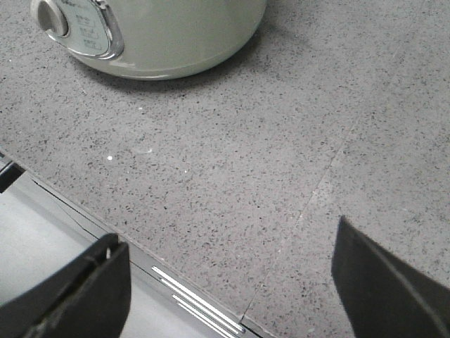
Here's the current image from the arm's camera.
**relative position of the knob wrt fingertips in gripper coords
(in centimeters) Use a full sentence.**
Getting the fingertips onto the knob requires moving 15.4 centimetres to the left, 8.3 centimetres up and 22.4 centimetres forward.

